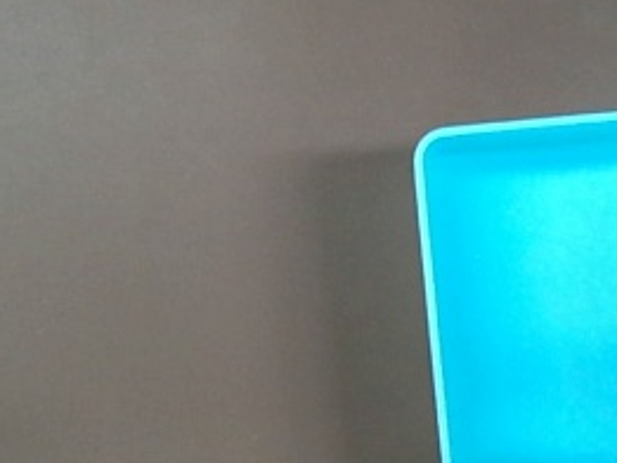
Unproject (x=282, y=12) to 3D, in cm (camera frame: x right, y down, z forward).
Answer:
(-1.3, -11.9, 50.3)

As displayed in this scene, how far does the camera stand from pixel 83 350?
52.0cm

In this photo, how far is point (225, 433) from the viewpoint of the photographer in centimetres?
51.9

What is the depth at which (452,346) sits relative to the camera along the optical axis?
1.664ft

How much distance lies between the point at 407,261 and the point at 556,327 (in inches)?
3.62

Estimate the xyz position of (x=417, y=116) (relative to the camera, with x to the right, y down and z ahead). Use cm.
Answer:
(6.1, -6.3, 50.2)

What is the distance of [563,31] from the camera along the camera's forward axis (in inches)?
19.52

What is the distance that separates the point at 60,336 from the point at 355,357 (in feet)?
0.537

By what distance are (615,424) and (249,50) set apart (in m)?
0.293

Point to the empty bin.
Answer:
(443, 379)

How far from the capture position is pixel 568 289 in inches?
19.78

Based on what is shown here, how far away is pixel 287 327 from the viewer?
1.683 feet

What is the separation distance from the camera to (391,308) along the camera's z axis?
51.0cm

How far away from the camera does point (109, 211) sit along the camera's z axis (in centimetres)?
51.4

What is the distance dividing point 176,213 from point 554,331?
0.220 m
